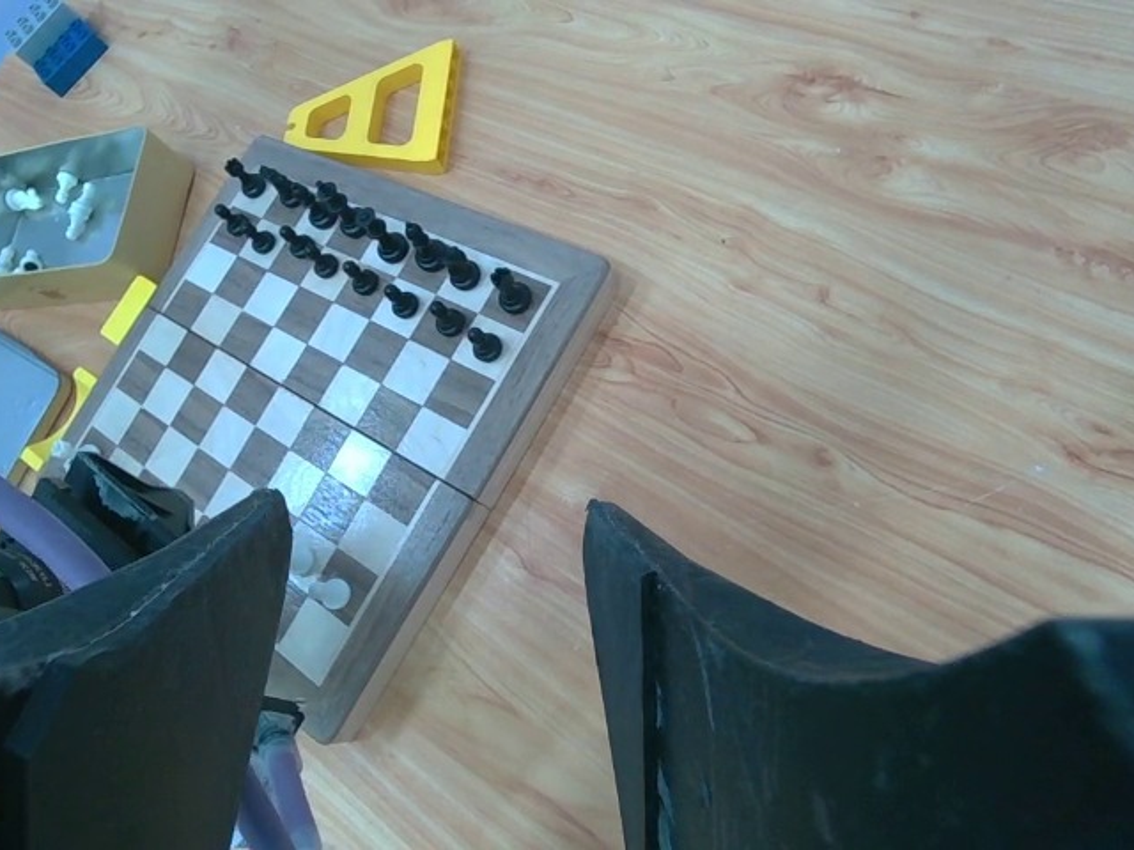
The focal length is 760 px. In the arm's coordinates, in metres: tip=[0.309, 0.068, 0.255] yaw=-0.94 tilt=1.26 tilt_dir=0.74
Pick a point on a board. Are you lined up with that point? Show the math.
Board: pixel (275, 388)
Going straight down, the gripper lands at: (628, 628)
Gap right in the picture ~ -0.193 m
Gap up in the picture ~ 0.145 m
Picture right, in the arm's axes = (cos(yaw), sin(yaw)) = (cos(-0.94), sin(-0.94)) = (0.590, -0.808)
Picture up, in the arm's axes = (-sin(yaw), cos(yaw)) = (0.808, 0.590)
Move = gap right * picture right + gap up * picture up = -0.193 * (0.590, -0.808) + 0.145 * (0.808, 0.590) = (0.003, 0.241) m
Goal = tip + move = (0.309, 0.068) + (0.003, 0.241) = (0.312, 0.309) m
Distance to move = sqrt(0.003**2 + 0.241**2) = 0.241 m
Lined up (within 0.02 m)? 0.241 >= 0.02, so no
